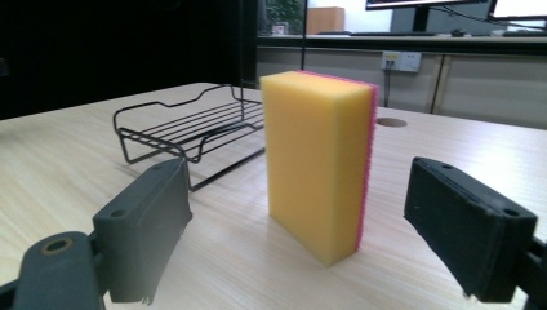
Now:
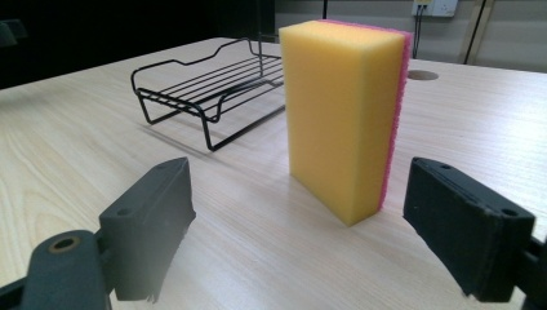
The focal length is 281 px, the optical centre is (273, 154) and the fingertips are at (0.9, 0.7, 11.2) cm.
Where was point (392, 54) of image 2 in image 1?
[362, 103]
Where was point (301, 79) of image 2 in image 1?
[280, 123]
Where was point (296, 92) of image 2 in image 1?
[275, 134]
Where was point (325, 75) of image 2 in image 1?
[303, 120]
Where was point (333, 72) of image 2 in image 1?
[310, 117]
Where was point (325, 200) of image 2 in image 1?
[304, 241]
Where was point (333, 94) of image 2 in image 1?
[310, 137]
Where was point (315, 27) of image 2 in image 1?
[293, 77]
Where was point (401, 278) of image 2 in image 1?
out of view
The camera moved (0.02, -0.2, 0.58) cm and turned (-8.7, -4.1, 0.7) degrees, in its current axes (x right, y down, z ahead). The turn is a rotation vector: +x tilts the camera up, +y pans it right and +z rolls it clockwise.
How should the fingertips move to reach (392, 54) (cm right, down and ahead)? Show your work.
In image 1: (362, 103)
Lens distortion: small
Corrected for the turn = (362, 103) rotated by (8.7, 4.1, -0.7) degrees = (388, 54)
Parallax in x = 388 - 392 = -4 px, too small to triangulate
Depth by eye ≈ 12.4 cm
Right of the camera = (x - centre x) · depth / focal length = (392 - 273) · 12.4 / 281 = 5.3 cm
Down from the camera = (y - centre y) · depth / focal length = (54 - 154) · 12.4 / 281 = -4.4 cm
Offset = (right, down, depth) - fingertips = (5.3, -4.4, 12.4) - (0.9, 0.7, 11.2) = (4.4, -5.1, 1.2) cm
Between the fingers? no
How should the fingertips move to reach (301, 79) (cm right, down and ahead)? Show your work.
In image 1: (280, 123)
Lens distortion: small
Corrected for the turn = (280, 123) rotated by (8.7, 4.1, -0.7) degrees = (300, 78)
Parallax in x = 300 - 301 = -1 px, too small to triangulate
Depth by eye ≈ 16.5 cm
Right of the camera = (x - centre x) · depth / focal length = (301 - 273) · 16.5 / 281 = 1.6 cm
Down from the camera = (y - centre y) · depth / focal length = (79 - 154) · 16.5 / 281 = -4.4 cm
Offset = (right, down, depth) - fingertips = (1.6, -4.4, 16.5) - (0.9, 0.7, 11.2) = (0.7, -5.1, 5.3) cm
Between the fingers? no
